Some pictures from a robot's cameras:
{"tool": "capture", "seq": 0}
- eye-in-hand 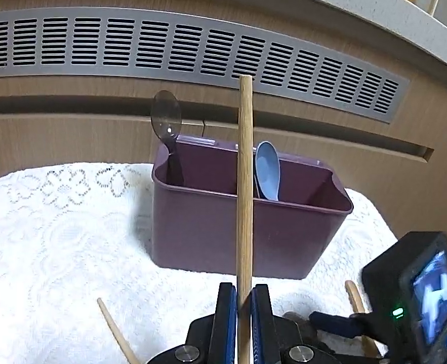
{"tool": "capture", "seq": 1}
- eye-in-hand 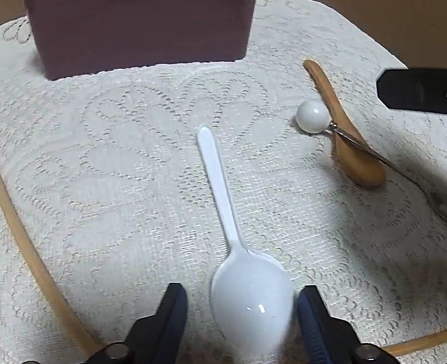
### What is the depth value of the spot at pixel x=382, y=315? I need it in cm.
11.9

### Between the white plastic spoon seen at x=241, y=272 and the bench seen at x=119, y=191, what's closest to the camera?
white plastic spoon

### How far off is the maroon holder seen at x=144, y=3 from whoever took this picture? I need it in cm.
19.7

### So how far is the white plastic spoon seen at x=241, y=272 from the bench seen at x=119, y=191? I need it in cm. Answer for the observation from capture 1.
7.6

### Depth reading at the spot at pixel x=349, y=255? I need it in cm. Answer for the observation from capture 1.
14.0

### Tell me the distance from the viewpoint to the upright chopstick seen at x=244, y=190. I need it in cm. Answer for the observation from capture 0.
13.1

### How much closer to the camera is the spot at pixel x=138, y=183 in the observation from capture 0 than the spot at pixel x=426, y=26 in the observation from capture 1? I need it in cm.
9.1

